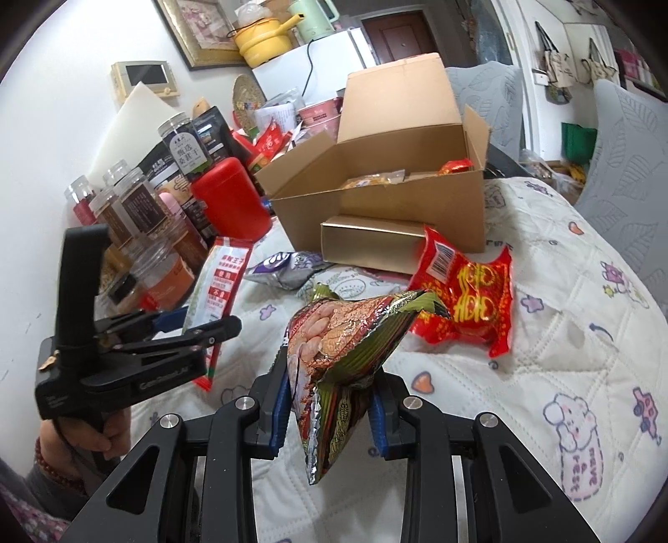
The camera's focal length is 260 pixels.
- nearest pick (the purple-grey pouch at (x=288, y=267), point (x=281, y=163)): the purple-grey pouch at (x=288, y=267)
- distance camera to the crumpled green-and-red snack bag at (x=342, y=346): 3.1 inches
- estimated depth of point (x=529, y=316): 6.2 inches
- the small red packet at (x=456, y=166) or the open cardboard box at (x=376, y=200) in front: the open cardboard box
- true distance the flat gold carton at (x=372, y=243) to the small red packet at (x=456, y=166): 7.9 inches
- the crumpled green-and-red snack bag at (x=342, y=346) to the purple-grey pouch at (x=288, y=267) straight line: 8.0 inches
